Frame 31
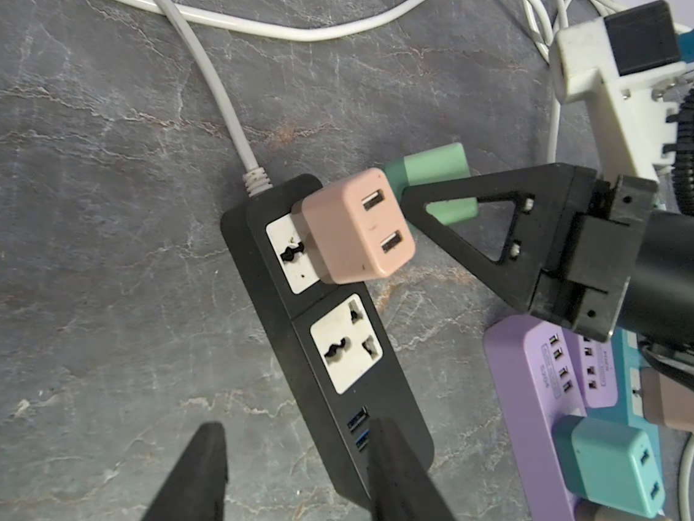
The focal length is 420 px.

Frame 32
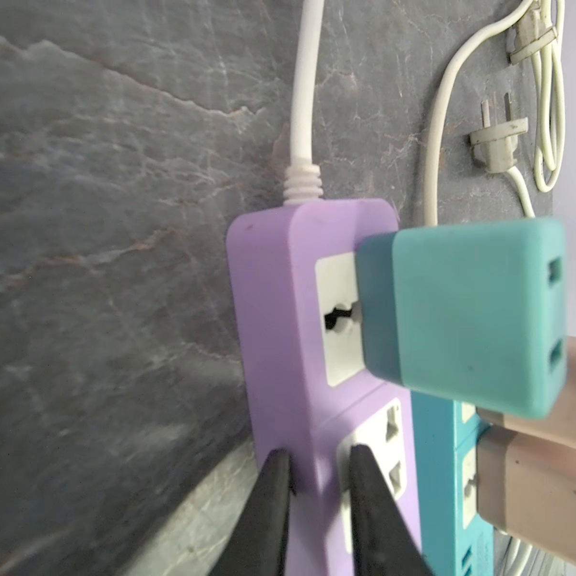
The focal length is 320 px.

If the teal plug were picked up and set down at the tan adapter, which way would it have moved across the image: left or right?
Right
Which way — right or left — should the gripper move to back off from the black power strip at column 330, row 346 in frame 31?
Left
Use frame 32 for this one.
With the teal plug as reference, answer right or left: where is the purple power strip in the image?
Left
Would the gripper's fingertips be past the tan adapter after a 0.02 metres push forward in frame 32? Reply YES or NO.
NO
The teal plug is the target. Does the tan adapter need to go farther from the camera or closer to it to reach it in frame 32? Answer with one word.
Closer
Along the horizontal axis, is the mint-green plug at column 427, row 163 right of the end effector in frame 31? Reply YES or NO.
YES
